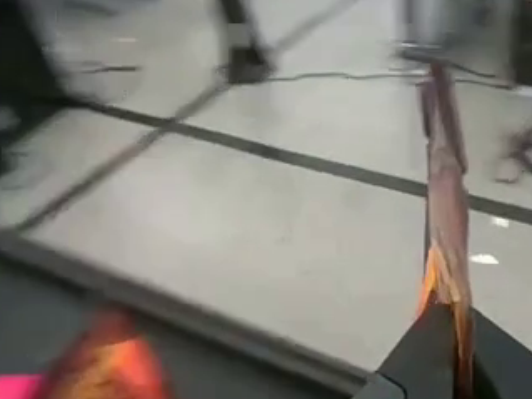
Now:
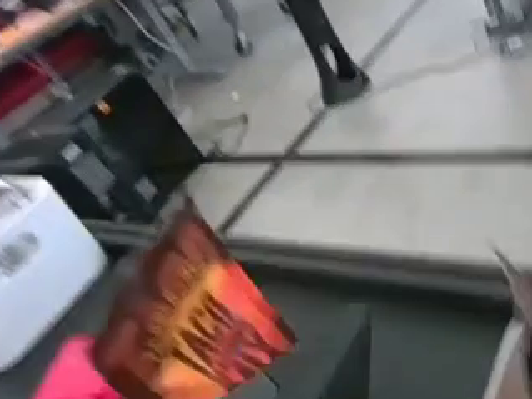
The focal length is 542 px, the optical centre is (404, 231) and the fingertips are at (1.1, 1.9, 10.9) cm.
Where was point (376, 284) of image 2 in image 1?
[243, 354]
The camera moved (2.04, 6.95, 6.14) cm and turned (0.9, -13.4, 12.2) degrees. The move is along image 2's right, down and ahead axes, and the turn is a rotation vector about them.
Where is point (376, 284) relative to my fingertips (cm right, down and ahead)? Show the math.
In image 1: (243, 354)
Lens distortion: small
Corrected for the turn = (243, 354) rotated by (-0.9, 13.4, -12.2) degrees = (402, 376)
Parallax in y = 376 - 284 = 92 px
Pixels from centre = 376 - 231 = 145 px
Depth = (focal length × move down - pixels from centre × move ahead) / parallax = (542 × 6.95 - 145 × 6.14) / 92 = (3766.9 - 890.3) / 92 = 2876.6 / 92 = 31.3 cm
Right of the camera = (x - centre x) × depth / focal length = (376 - 404) × 31.3 / 542 = -1.6 cm
Down from the camera = (y - centre y) × depth / focal length = (284 - 231) × 31.3 / 542 = 3.1 cm
From the fingertips = (right, down, depth) - fingertips = (-1.6, 3.1, 31.3) - (1.1, 1.9, 10.9) = (-2.7, 1.2, 20.4) cm
Between the fingers? no
